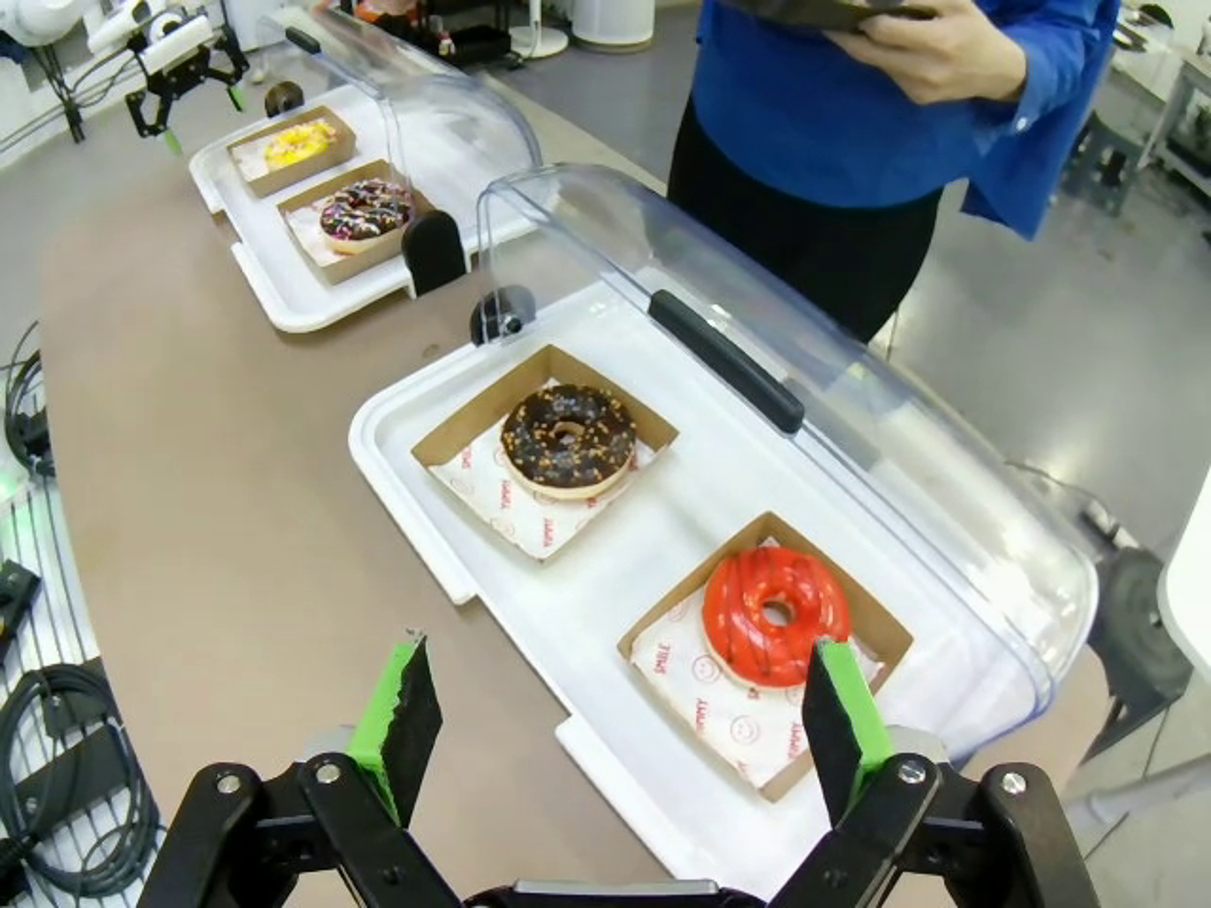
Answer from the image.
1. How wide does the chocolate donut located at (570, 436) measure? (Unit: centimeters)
The chocolate donut located at (570, 436): about 9.3cm.
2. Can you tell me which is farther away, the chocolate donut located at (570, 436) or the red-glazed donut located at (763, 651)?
The chocolate donut is the farther one.
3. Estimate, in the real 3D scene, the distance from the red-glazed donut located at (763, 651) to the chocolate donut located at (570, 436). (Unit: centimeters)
The distance is about 19.9cm.
